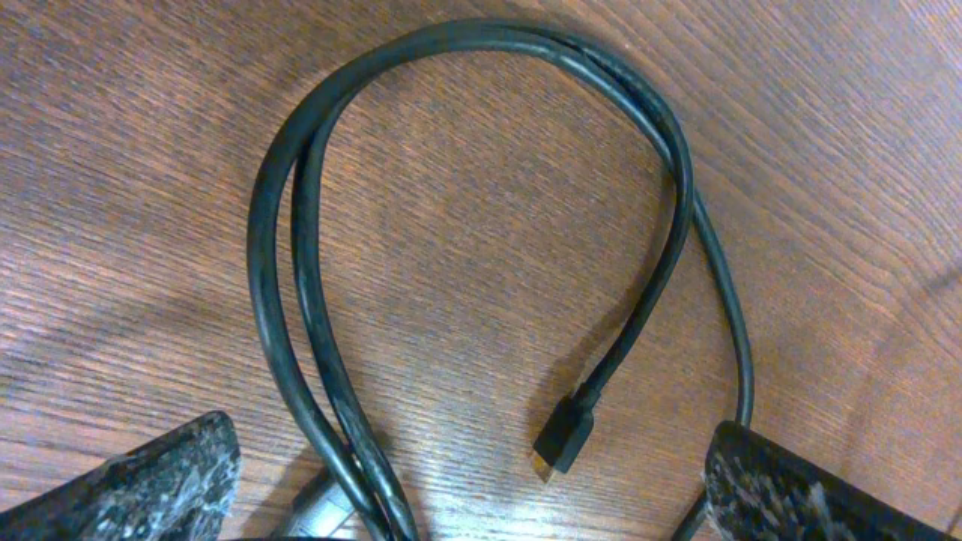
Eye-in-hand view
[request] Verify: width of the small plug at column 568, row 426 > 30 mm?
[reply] no
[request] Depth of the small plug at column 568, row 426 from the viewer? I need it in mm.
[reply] around 165 mm
